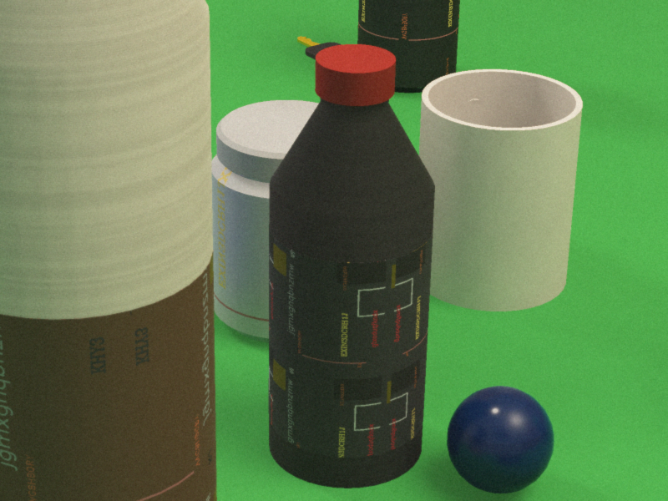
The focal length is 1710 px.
camera-nearest of the mug located at (500, 186) and the point at (372, 447) ... the point at (372, 447)
the point at (53, 132) depth ... 46.8 centimetres
Euclidean distance the ball located at (500, 439) to the bottle located at (349, 282) ... 8.6 centimetres
